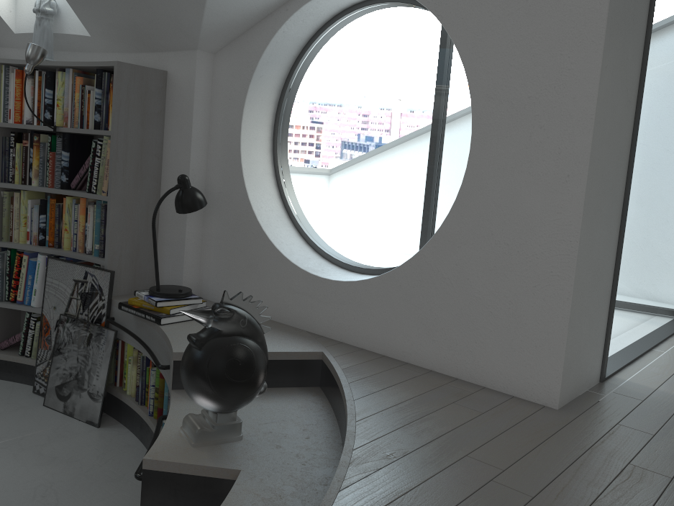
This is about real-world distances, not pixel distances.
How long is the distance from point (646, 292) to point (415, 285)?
2452 centimetres

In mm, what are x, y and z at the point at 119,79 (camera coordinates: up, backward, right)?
(986, -3589, -1236)

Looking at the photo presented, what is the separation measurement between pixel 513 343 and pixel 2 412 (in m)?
2.90

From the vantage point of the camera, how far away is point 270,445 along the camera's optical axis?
2416mm

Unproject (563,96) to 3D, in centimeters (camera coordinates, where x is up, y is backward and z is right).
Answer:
(61, -247, 88)

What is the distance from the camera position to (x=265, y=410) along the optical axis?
2735mm

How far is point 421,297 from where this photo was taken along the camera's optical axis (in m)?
2.93

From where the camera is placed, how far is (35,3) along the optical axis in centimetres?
392

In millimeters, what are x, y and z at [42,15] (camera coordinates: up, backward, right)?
(1471, -3892, -1824)

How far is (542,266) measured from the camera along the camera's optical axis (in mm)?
2559

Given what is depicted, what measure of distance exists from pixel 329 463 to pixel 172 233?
2.04 metres

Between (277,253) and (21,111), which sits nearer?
(277,253)

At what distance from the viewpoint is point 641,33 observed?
2694 mm

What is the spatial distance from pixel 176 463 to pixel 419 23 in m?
33.0

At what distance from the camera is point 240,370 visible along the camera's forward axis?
2.31 meters

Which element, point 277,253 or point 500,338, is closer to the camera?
point 500,338

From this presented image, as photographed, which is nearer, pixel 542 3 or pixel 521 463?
pixel 521 463

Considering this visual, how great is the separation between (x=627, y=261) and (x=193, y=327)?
80.9 ft

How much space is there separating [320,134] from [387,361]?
30.8 meters

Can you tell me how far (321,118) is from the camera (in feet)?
108

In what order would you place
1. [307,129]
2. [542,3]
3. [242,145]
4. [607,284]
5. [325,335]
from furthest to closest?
[307,129] → [242,145] → [325,335] → [607,284] → [542,3]

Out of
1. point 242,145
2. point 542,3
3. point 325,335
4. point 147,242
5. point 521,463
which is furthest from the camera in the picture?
point 147,242

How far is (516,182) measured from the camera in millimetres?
2610
